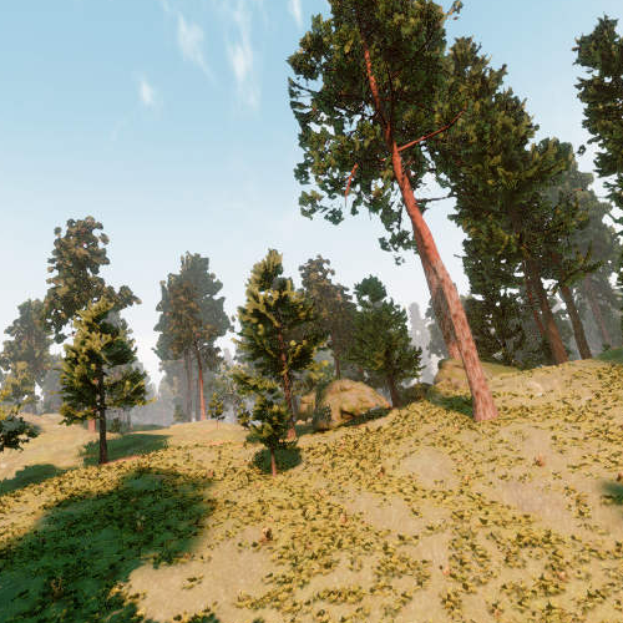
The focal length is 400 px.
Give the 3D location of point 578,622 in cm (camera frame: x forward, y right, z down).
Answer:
(1291, 914, 1060)

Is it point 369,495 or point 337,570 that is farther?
point 369,495

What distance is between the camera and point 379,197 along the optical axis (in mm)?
29510

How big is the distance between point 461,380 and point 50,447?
4156cm

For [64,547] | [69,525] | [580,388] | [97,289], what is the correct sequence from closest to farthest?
[64,547] → [69,525] → [580,388] → [97,289]

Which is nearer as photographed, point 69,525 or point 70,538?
point 70,538

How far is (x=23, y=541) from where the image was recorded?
69.8 ft

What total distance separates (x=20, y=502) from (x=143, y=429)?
50415 millimetres

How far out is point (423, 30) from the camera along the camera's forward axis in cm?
3207

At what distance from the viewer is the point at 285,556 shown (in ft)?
57.9

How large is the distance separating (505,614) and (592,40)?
6193 centimetres

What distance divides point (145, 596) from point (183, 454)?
17.3 m

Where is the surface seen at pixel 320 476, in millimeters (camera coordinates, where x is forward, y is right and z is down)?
(24584, 682, 10172)

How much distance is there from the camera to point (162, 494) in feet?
78.5

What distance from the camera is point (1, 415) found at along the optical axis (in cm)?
3149

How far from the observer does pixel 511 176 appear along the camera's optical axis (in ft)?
147

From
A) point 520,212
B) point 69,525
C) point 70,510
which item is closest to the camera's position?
point 69,525

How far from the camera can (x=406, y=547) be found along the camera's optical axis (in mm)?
17128

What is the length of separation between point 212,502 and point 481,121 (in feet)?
162

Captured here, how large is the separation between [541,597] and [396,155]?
30404mm

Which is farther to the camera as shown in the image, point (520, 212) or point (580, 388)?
point (520, 212)

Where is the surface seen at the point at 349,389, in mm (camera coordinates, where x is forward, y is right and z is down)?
(35285, 3522, 6942)

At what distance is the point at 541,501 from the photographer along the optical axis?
1845cm
